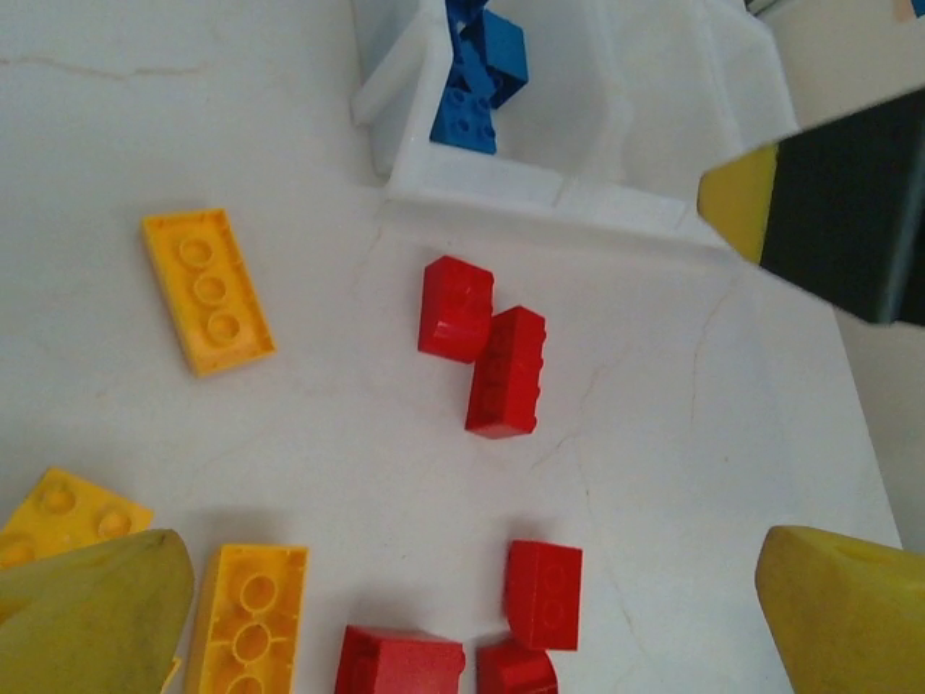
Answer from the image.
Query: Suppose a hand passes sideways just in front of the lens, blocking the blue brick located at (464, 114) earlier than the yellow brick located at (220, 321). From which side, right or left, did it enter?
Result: right
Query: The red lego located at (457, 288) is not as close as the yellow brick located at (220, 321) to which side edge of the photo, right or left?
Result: left
